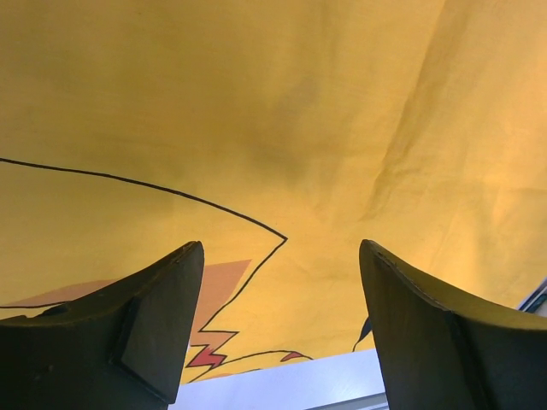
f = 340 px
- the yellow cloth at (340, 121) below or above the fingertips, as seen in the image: above
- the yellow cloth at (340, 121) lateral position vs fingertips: 2.9cm to the right
